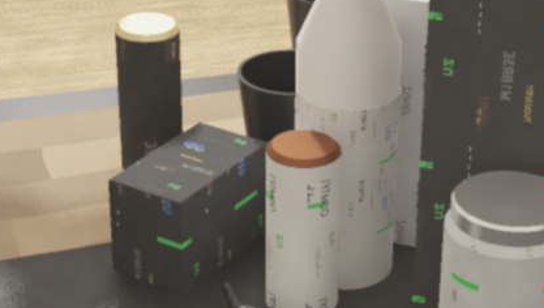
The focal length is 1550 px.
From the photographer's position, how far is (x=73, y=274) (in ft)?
3.885

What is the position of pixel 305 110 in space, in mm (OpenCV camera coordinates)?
(24, -31, 1114)

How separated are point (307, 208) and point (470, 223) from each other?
14.9 cm

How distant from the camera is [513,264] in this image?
0.962 meters

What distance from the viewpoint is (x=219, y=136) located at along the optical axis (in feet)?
3.985

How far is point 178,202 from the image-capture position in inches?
44.15

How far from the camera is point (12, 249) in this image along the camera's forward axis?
1.215 metres

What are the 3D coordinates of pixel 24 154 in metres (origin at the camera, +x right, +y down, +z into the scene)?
(-0.215, 0.001, 1.356)

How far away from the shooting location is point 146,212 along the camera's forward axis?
1.143 meters

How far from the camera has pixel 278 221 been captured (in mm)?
1091

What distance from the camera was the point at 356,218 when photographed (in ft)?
3.732

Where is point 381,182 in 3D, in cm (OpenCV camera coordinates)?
(8.0, 2.1, 113.3)

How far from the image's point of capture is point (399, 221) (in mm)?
1212
